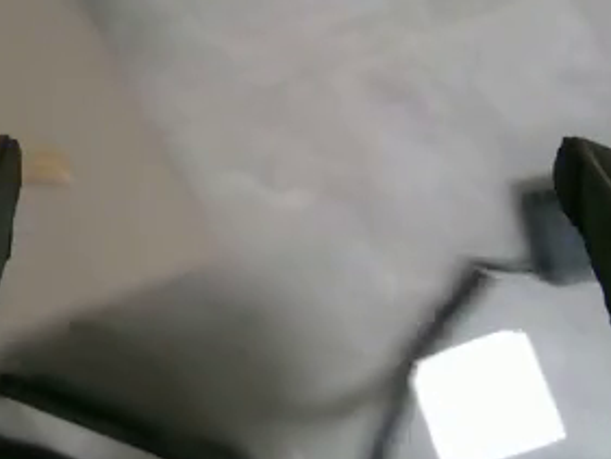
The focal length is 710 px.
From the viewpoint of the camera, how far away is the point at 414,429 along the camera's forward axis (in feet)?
2.686

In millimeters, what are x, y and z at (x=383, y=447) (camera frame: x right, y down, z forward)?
(83, 238, 817)

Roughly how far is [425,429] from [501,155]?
0.319 meters

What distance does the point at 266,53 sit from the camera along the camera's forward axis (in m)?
0.841

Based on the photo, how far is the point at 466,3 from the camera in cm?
84.7

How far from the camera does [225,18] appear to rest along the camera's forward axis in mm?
839

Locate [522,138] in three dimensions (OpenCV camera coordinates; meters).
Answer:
(0.247, -0.106, 0.841)

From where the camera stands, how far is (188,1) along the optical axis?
83.4cm

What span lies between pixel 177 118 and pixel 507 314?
439 mm

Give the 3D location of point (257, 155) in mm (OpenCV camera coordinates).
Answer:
(-59, -88, 841)

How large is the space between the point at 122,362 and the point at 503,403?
1.415 feet

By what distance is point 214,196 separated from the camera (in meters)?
0.836

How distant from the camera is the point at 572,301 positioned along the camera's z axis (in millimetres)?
829

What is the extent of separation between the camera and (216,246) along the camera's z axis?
831 millimetres

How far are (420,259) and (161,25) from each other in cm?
41.3

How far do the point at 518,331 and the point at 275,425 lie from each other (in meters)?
0.290

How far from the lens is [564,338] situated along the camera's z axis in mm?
830

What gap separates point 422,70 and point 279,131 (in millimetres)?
183
